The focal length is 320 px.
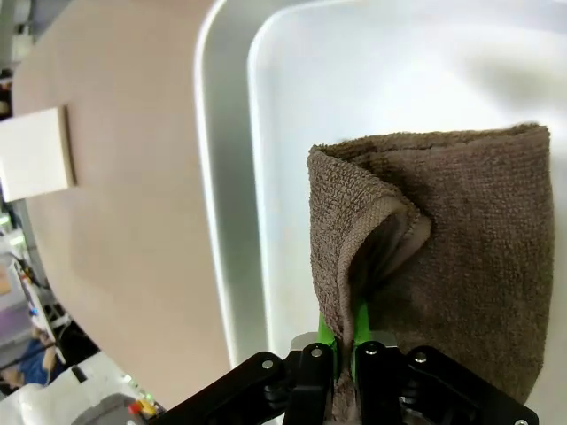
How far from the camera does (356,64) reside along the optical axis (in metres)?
0.124

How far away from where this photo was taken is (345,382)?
108 mm

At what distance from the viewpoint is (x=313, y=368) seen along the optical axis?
9.6 centimetres

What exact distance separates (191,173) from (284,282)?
0.092 m

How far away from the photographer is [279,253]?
18.0 centimetres

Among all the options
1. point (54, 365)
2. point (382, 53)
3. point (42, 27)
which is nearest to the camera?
point (382, 53)

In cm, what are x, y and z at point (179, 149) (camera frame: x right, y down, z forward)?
(-6.6, -4.9, 20.6)

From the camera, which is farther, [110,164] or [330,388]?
[110,164]

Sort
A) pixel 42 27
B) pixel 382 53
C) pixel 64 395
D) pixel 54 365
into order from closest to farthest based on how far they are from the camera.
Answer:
pixel 382 53 < pixel 64 395 < pixel 54 365 < pixel 42 27

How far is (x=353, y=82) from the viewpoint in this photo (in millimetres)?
128

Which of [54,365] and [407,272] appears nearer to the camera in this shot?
[407,272]

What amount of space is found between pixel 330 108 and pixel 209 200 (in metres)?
0.077

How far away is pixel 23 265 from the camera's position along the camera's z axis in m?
1.761

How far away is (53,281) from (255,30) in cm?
75.3

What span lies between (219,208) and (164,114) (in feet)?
0.296

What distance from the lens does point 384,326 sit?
0.439ft

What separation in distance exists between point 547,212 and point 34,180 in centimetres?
47.8

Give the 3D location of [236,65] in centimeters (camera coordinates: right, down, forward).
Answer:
(-2.1, -8.0, 15.2)

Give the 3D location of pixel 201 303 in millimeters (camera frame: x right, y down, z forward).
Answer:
(-60, 63, 243)

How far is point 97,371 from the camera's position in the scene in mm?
635

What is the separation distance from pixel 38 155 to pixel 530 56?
1.516ft

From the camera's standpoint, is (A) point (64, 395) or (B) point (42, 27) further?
(B) point (42, 27)

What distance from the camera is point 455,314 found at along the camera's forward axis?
117 mm
